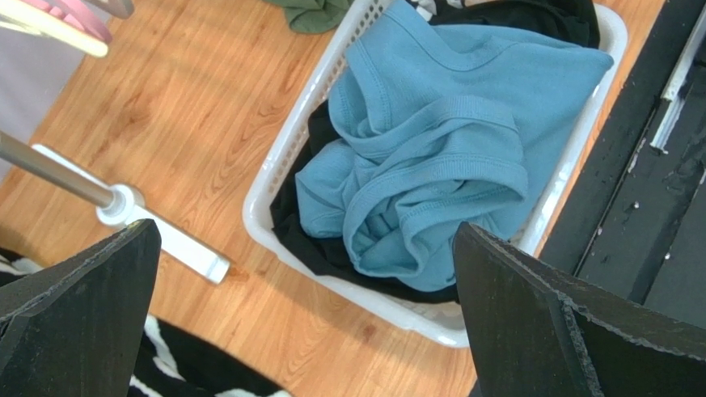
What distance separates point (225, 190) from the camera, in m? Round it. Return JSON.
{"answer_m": 0.66}
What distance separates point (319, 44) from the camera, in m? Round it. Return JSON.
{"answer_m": 0.68}
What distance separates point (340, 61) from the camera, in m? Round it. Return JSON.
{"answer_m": 0.57}
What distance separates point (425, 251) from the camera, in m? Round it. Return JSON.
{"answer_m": 0.43}
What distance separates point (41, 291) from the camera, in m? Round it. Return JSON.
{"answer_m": 0.09}
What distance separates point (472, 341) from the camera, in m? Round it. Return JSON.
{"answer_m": 0.13}
